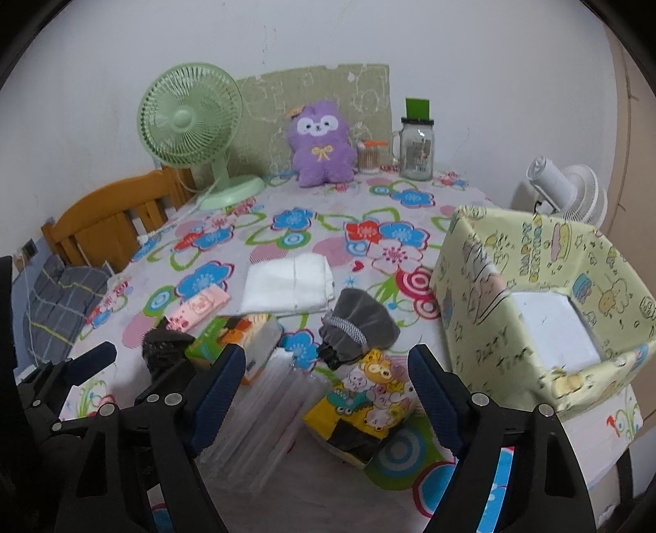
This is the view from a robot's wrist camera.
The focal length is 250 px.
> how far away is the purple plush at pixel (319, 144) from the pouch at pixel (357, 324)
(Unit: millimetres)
429 millimetres
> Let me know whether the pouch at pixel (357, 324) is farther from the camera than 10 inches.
No
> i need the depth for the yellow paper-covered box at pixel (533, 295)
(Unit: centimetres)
20.1 centimetres
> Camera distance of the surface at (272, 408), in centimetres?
14.9 centimetres
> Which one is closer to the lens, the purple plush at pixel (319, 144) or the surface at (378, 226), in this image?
The surface at (378, 226)
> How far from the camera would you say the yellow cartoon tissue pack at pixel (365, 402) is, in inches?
5.7 inches
